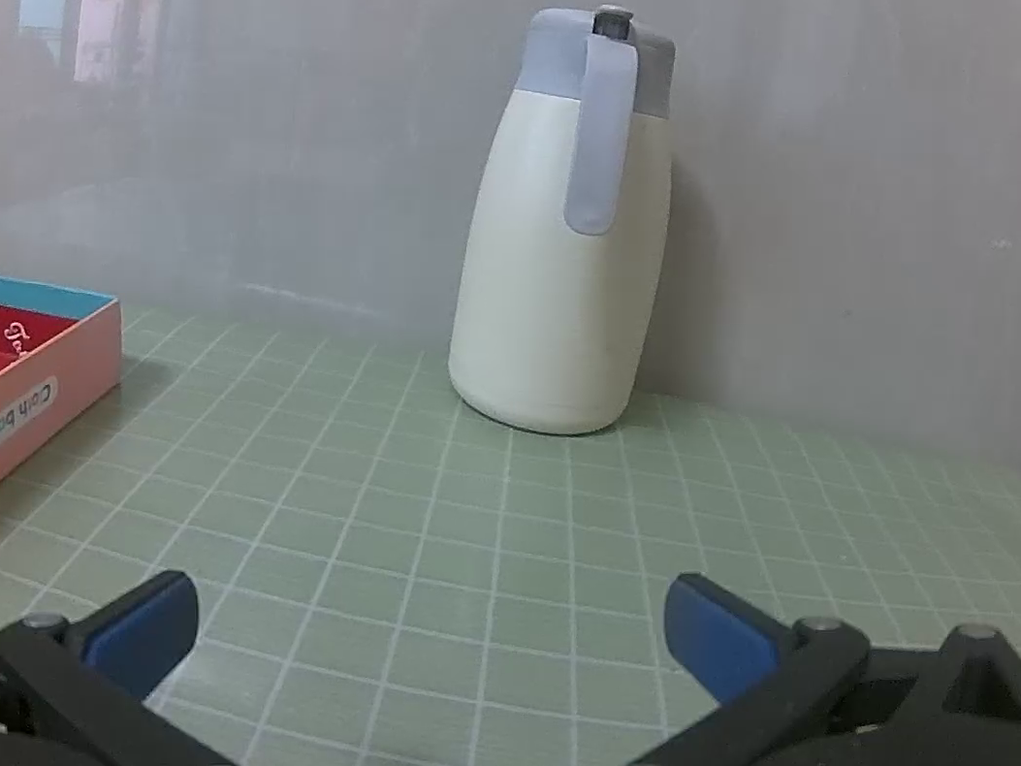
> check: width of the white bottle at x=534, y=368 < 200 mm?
Yep
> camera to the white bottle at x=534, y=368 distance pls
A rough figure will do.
44 cm
